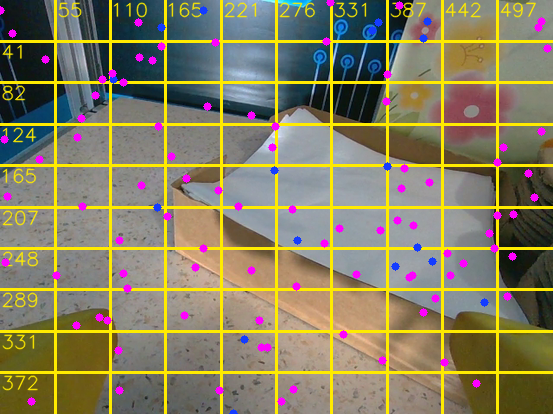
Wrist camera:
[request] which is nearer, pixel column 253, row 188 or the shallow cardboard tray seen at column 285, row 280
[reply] the shallow cardboard tray seen at column 285, row 280
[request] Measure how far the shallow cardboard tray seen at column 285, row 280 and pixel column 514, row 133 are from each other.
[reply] 255 mm
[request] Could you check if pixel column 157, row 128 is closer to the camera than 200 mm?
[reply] no
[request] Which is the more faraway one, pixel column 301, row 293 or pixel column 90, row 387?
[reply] pixel column 301, row 293
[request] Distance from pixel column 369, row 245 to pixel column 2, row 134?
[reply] 406 mm
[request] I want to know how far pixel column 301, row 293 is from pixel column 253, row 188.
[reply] 96 mm
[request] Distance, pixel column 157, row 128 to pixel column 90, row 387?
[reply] 359 mm
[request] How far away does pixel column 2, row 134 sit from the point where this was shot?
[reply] 367 mm
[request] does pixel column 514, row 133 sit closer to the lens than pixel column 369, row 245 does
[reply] no
